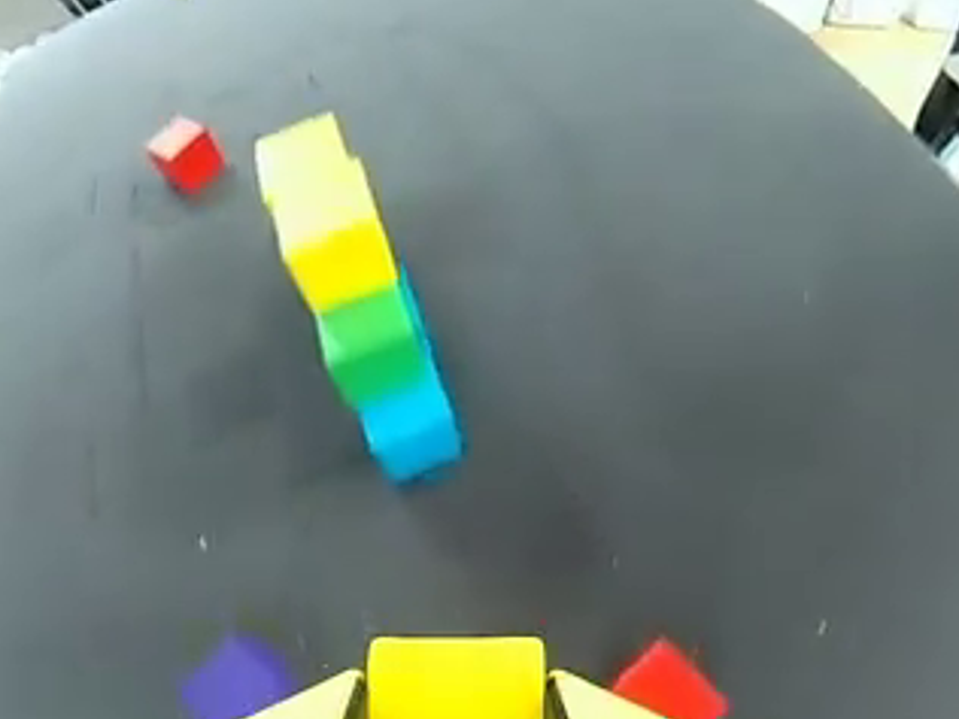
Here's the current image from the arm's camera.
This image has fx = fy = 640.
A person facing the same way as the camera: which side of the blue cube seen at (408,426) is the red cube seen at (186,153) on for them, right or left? Left
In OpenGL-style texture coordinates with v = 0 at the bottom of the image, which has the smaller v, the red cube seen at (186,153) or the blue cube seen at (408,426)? The blue cube
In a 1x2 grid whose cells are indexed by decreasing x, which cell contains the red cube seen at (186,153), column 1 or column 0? Column 1
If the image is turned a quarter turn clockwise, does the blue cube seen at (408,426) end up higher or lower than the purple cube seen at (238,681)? Lower
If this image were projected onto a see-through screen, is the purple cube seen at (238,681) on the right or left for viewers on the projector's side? Left
